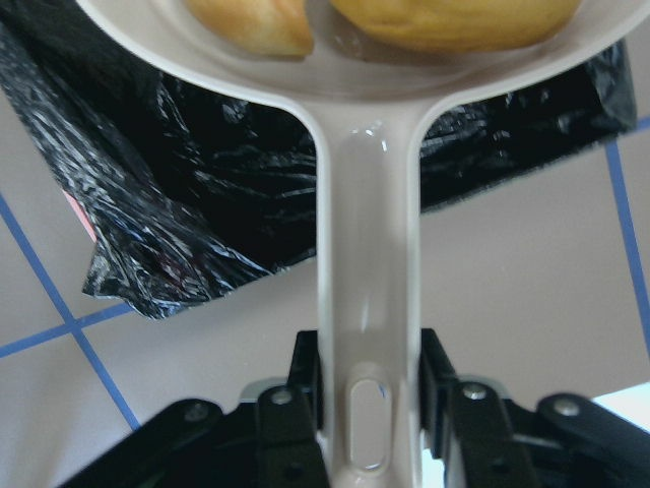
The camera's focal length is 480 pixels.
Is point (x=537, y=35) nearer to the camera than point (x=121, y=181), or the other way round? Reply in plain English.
Point (x=537, y=35) is closer to the camera.
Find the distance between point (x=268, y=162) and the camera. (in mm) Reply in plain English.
319 millimeters.
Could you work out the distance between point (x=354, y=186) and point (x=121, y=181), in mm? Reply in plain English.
They're about 188 millimeters apart.
